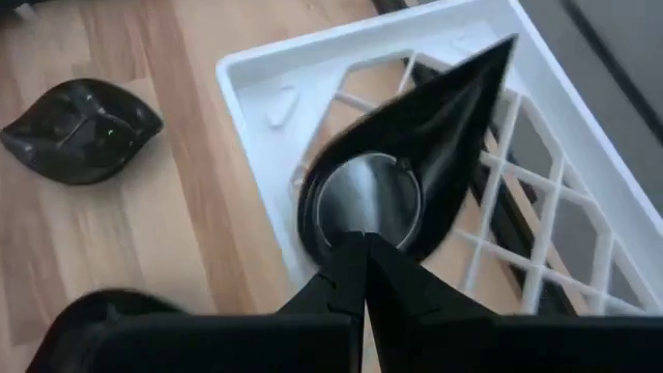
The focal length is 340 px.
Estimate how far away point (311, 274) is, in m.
0.117
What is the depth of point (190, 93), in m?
0.303
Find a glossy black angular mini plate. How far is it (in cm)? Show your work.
Location: (88, 124)
Endpoints: (38, 173), (122, 89)
Span in the image = √((122 − 38)² + (173 − 89)²) = 119 px
True span ≈ 8.5 cm
Depth = focal length × true span ÷ span in the image = 340 × 8.5 ÷ 119 = 24.3 cm
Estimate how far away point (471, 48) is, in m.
0.148
